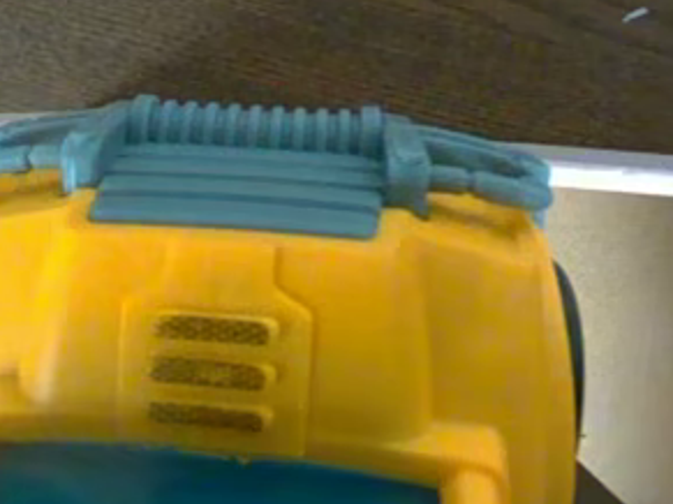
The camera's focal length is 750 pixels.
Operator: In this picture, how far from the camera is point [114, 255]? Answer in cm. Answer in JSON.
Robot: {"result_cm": 6.3}
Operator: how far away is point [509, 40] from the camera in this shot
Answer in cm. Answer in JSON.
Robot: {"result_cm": 18.4}
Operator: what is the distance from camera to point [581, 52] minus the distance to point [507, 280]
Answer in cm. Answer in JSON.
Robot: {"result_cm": 11.5}
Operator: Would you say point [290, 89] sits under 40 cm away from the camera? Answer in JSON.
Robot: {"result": true}
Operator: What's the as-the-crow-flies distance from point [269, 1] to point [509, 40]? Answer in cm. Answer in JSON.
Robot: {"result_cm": 5.8}
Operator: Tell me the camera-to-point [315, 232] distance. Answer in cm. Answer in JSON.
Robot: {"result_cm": 6.6}
